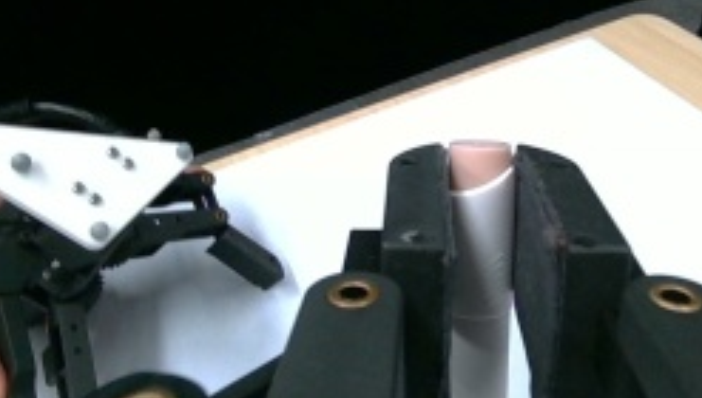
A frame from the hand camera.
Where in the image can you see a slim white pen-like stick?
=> <478, 280>
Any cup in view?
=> No.
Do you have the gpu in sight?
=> No.
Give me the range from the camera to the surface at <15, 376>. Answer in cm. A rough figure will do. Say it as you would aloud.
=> Twenty-six centimetres.
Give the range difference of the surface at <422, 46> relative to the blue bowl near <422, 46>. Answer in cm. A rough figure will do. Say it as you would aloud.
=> No blue bowl in view.
